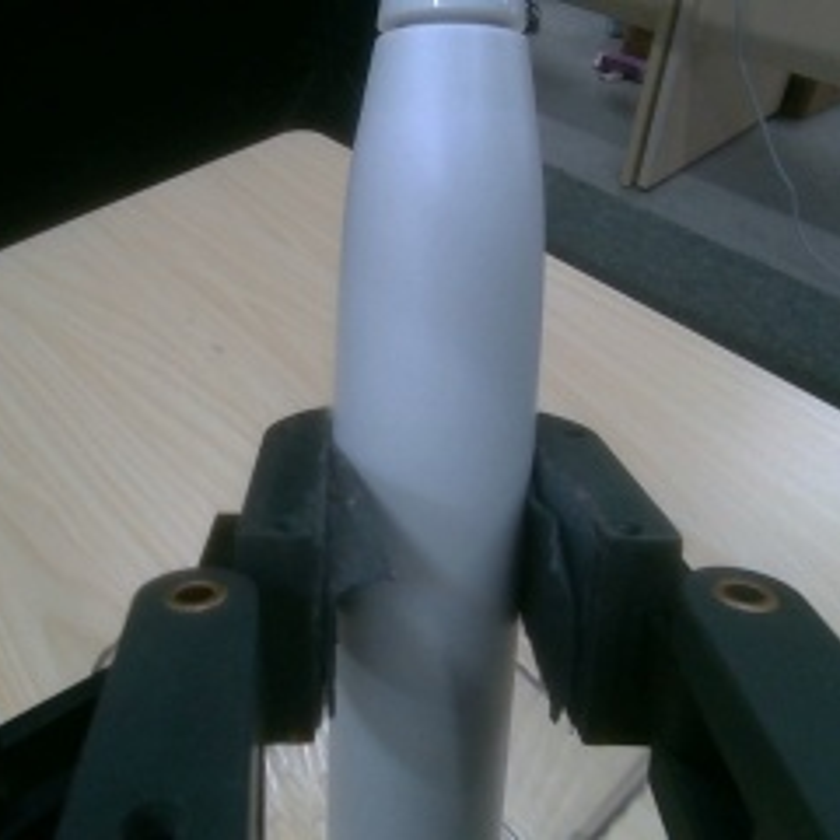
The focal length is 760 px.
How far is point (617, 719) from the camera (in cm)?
7.5
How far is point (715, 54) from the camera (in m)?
1.574
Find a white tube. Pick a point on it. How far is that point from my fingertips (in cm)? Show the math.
Where the fingertips would meet: at (412, 464), depth ≈ 11.2 cm
White tube: at (442, 222), depth ≈ 8.4 cm
Ahead = object depth − fingertip depth = 8.4 − 11.2 = -2.8 cm
Right of the fingertips ≈ 0.1 cm
Down from the fingertips ≈ -2.8 cm
Straight-line distance = √(ahead² + right² + down²) = √((-2.8)² + 0.1² + (-2.8)²) = 4.0 cm
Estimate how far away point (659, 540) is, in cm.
7.2
